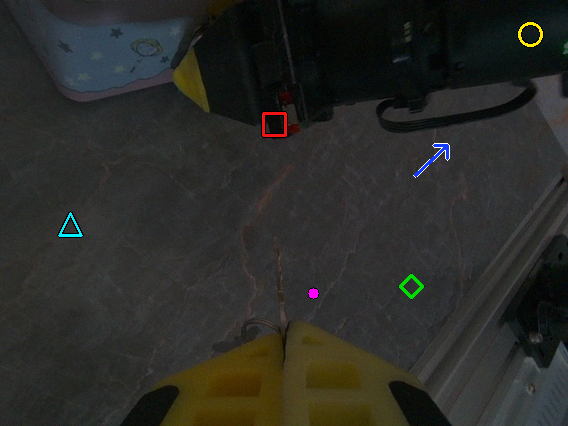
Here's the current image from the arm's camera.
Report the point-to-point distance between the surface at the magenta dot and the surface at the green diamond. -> 10.6 cm
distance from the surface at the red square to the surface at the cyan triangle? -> 12.6 cm
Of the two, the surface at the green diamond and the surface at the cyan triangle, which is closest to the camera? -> the surface at the cyan triangle
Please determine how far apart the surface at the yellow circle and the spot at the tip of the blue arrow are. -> 30.2 cm
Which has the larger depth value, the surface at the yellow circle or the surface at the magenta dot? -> the surface at the magenta dot
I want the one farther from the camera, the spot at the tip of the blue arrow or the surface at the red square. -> the spot at the tip of the blue arrow
